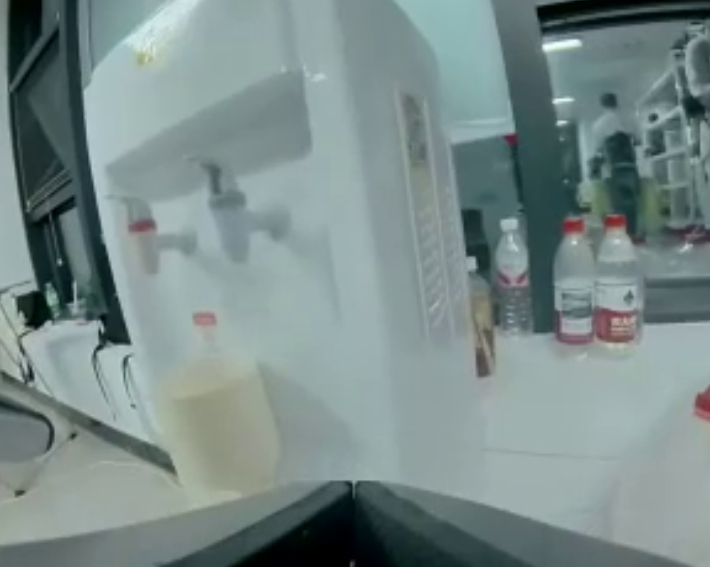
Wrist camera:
[request] Is it the spot at pixel 666,38 or the spot at pixel 250,30 that's farther from the camera?
[A] the spot at pixel 666,38
[B] the spot at pixel 250,30
[reply] A
[request] I'd like the distance from the camera to the spot at pixel 319,457.
[A] 301 millimeters
[B] 214 millimeters
[C] 424 millimeters
[reply] A
[request] In this picture, how far from the camera is the spot at pixel 50,373?
[A] 6456 millimeters
[B] 2999 millimeters
[C] 13894 millimeters
[D] 1394 millimeters
[reply] D
